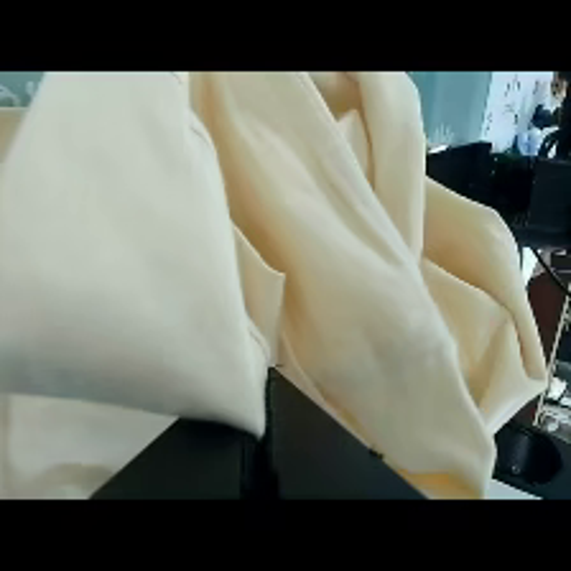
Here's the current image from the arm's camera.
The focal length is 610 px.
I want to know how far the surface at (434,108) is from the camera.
roughly 55.4 cm

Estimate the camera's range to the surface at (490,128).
roughly 77.6 cm

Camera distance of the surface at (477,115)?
roughly 70.3 cm

